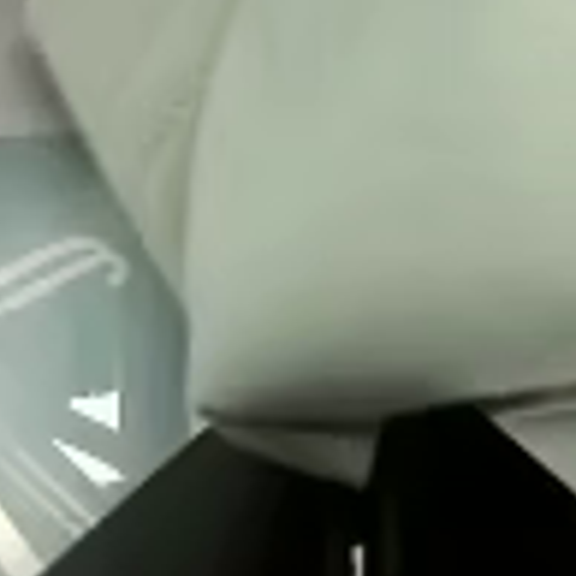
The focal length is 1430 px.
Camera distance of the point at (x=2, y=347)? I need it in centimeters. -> 18.6 centimeters
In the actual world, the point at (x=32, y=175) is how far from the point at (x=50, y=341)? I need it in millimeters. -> 25 millimeters
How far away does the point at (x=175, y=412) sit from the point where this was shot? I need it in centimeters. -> 21.2 centimeters
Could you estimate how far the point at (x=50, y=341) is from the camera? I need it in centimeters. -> 19.0 centimeters
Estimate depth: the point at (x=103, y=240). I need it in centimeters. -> 18.9 centimeters
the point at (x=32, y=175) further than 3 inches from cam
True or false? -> True
